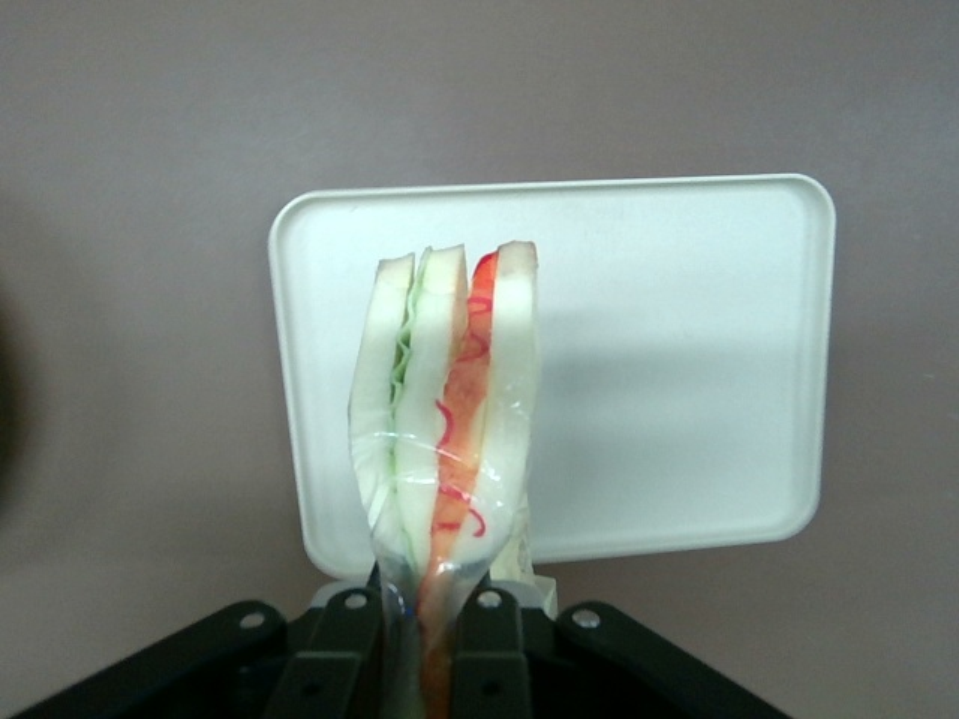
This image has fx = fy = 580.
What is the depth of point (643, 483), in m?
0.427
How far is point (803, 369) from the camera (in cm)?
42.2
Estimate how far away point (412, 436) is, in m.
0.141
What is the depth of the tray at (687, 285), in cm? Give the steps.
Physical size ≈ 26.9 cm
Edge pixels: (550, 184), (564, 559)
Apparent size = √((564 − 550)² + (559 − 184)²) = 375 px
Distance = focal length × physical size / apparent size = 580 × 26.9 / 375 = 41.6 cm
